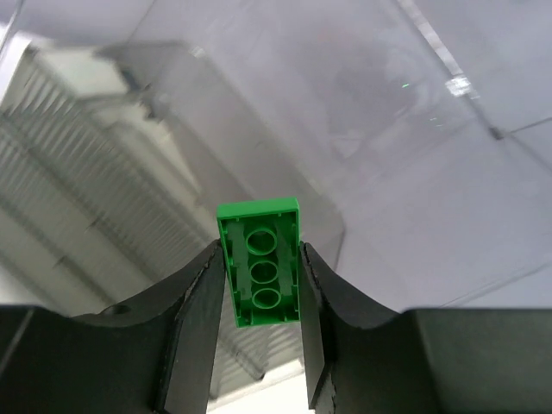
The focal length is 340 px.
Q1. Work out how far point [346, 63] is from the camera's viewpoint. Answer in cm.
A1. 29.7

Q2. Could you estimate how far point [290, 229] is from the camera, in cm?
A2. 13.6

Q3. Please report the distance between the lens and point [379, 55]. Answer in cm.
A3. 28.8

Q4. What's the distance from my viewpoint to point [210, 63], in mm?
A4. 327

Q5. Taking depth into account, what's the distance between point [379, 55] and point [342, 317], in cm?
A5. 28.0

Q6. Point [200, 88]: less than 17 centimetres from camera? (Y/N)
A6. N.

